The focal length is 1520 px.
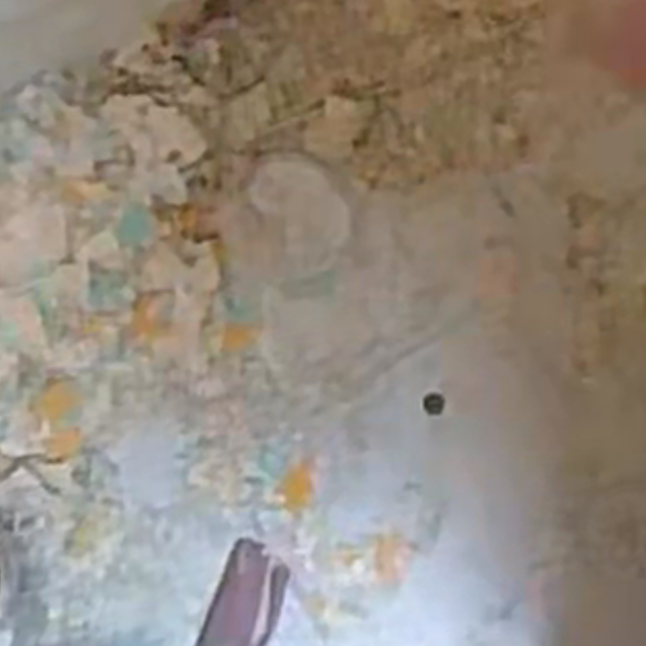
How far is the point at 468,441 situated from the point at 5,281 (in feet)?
1.203

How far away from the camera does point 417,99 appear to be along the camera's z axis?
1190mm

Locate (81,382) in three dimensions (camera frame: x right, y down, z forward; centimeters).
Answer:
(-18.2, 4.4, 114.2)

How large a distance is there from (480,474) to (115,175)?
1.159ft

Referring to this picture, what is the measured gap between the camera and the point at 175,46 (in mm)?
1142

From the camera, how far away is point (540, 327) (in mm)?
1173

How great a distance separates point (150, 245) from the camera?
3.687ft

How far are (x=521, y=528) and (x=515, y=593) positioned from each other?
4.8cm

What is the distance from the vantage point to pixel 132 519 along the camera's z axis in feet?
3.705

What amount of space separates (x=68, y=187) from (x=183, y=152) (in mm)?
90

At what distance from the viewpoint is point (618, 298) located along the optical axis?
1174mm

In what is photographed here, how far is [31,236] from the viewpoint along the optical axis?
44.01 inches

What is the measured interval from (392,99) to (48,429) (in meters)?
0.368

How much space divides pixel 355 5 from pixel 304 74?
72 mm

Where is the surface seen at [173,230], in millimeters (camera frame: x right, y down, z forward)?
(-112, -69, 1129)

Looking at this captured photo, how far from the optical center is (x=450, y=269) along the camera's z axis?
1.180 m

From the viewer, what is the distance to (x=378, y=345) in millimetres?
1168

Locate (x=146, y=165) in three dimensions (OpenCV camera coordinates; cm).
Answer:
(-13.1, -11.7, 112.0)
